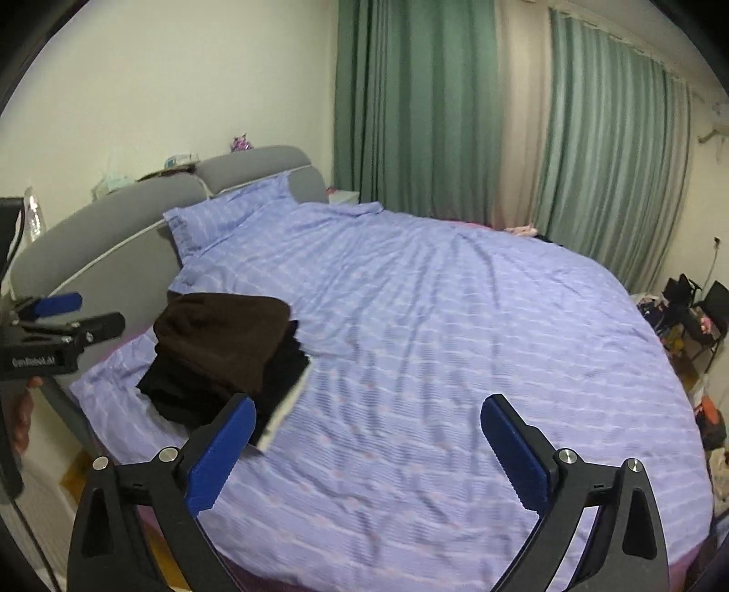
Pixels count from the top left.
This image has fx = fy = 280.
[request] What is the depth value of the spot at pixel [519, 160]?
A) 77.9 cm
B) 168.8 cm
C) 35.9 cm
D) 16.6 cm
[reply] B)
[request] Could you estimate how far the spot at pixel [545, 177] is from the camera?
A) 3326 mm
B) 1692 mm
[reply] B)
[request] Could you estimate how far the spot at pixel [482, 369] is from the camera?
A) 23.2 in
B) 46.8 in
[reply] A)
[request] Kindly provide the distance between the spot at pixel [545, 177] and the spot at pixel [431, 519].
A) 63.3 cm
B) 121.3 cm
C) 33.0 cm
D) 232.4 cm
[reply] D)
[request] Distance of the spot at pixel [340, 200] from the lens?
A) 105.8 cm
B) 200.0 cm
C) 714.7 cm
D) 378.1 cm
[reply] B)
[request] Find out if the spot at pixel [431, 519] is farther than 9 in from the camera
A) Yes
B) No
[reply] A)
